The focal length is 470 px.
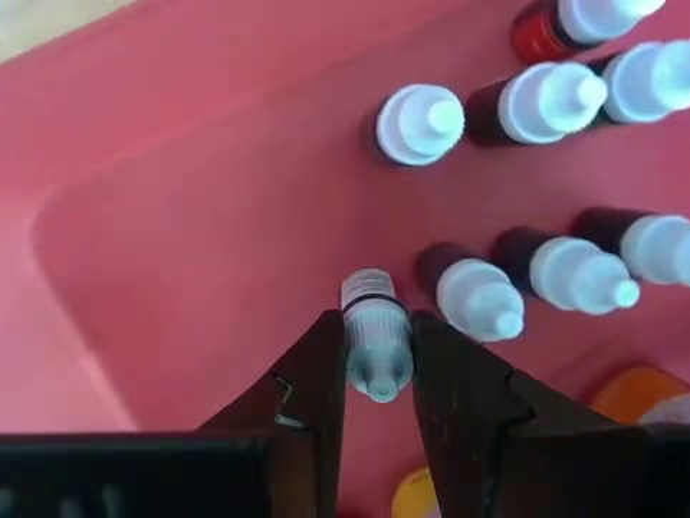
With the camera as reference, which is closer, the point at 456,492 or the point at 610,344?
the point at 456,492

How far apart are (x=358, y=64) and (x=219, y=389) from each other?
10.6cm

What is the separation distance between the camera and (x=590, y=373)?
159 mm

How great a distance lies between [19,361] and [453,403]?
0.430 feet

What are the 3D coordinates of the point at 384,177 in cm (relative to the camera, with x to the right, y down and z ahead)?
(1.2, -2.4, 13.9)

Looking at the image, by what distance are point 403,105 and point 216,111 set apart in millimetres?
60

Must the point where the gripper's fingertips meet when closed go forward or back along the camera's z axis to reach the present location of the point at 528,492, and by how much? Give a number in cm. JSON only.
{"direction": "back", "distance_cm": 5.3}

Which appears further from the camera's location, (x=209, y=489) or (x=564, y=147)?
(x=564, y=147)

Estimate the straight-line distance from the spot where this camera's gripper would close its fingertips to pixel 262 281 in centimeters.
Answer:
4.9

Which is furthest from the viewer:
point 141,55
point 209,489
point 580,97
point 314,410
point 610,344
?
point 610,344

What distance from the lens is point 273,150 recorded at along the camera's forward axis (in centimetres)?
13.4

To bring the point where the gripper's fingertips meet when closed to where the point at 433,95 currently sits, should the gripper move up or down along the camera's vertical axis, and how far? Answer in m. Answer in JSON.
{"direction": "up", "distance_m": 0.051}

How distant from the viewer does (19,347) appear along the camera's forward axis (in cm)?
13.8

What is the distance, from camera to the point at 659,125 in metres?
0.145

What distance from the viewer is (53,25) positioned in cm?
12.3

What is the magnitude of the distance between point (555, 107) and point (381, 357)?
63 mm

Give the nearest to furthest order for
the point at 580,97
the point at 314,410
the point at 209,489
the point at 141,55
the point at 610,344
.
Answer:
the point at 209,489 < the point at 314,410 < the point at 580,97 < the point at 141,55 < the point at 610,344

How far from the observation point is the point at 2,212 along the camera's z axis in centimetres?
13.0

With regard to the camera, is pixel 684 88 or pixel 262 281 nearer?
pixel 684 88

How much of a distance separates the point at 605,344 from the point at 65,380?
0.572ft

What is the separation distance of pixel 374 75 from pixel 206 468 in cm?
12.1

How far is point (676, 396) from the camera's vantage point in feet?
0.452

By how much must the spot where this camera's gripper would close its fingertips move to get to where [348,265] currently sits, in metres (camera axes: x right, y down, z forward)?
(-0.009, -0.016, 0.034)

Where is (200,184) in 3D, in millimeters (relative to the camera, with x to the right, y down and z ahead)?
(-42, -21, 134)

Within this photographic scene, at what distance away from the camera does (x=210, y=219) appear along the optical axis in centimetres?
13.6

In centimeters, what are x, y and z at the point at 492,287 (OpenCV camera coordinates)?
(3.3, 0.6, 10.5)

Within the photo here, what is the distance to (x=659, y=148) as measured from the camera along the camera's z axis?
146 mm
